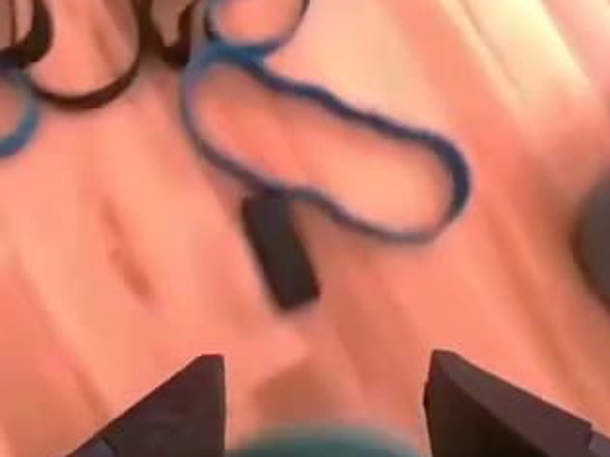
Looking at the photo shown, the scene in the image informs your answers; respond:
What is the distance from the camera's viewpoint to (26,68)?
0.29 meters

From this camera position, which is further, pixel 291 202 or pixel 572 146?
pixel 572 146

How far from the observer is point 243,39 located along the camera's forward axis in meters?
0.32

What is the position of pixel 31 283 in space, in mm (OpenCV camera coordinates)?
(-118, 24, 266)

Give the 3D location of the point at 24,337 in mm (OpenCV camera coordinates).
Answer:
(-119, 46, 259)

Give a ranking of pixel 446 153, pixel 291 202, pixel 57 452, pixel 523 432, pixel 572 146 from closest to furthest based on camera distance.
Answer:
pixel 523 432 < pixel 57 452 < pixel 291 202 < pixel 446 153 < pixel 572 146

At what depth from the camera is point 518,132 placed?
0.35 m

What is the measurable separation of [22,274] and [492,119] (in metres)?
0.25

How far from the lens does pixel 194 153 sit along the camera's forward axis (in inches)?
11.77

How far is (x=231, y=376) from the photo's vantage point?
27.6 cm

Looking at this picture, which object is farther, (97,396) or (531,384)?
(531,384)

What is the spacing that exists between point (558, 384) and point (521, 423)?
26.2 centimetres

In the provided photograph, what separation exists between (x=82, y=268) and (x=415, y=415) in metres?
0.17

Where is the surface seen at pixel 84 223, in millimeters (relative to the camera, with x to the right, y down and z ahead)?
(-99, -2, 278)

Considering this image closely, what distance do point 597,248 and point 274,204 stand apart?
163mm

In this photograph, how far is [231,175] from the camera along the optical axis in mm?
300

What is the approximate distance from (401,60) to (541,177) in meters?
0.10

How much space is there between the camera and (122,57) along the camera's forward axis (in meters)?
0.30

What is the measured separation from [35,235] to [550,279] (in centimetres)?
25.2

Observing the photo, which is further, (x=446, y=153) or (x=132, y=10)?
(x=446, y=153)

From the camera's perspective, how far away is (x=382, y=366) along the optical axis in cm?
29.4

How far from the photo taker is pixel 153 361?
269mm

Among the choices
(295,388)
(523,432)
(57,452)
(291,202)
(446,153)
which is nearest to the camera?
(523,432)
